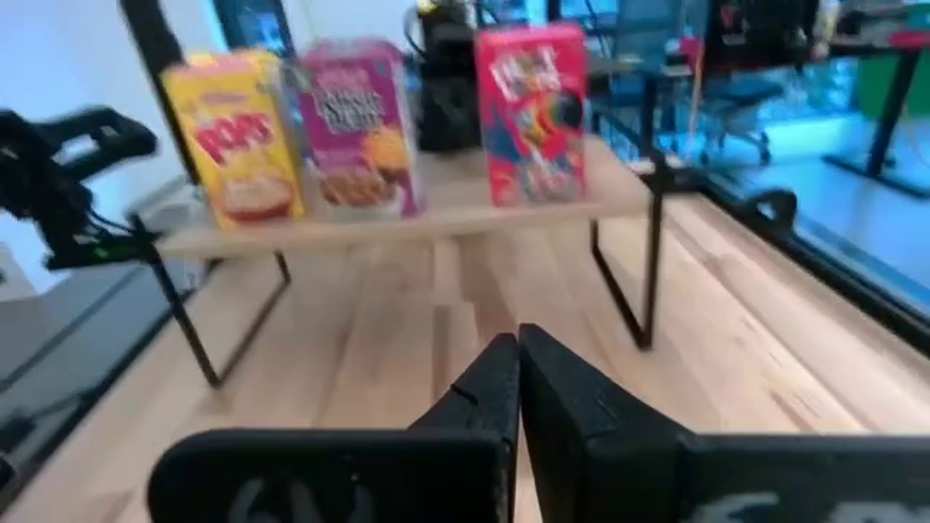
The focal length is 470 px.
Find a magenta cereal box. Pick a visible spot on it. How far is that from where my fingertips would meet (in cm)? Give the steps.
Where the fingertips would meet: at (519, 343), depth ≈ 10.9 cm
Magenta cereal box: at (353, 93), depth ≈ 33.2 cm
Ahead = object depth - fingertip depth = 33.2 - 10.9 = 22.3 cm
Right of the fingertips ≈ -9.5 cm
Down from the fingertips ≈ -13.8 cm
Total distance = sqrt(ahead^2 + right^2 + down^2) = sqrt(22.3^2 + (-9.5)^2 + (-13.8)^2) = 27.9 cm
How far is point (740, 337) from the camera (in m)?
0.432
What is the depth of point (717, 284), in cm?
51.3
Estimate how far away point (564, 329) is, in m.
0.472
